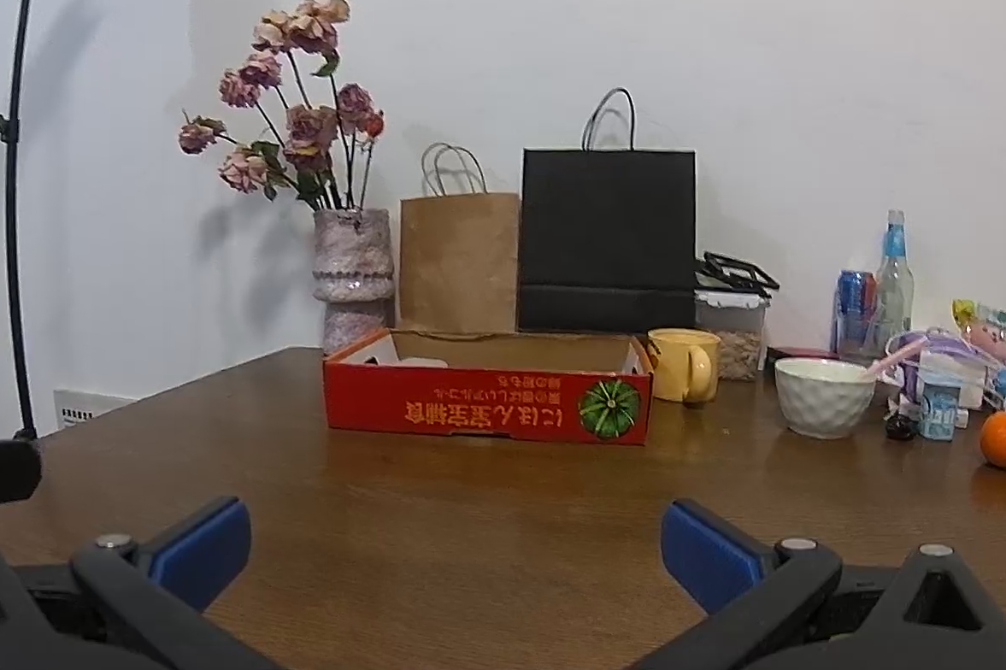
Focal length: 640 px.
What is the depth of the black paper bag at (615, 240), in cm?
92.2
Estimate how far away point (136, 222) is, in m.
1.239
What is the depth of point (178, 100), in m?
1.158
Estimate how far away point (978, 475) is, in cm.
45.3
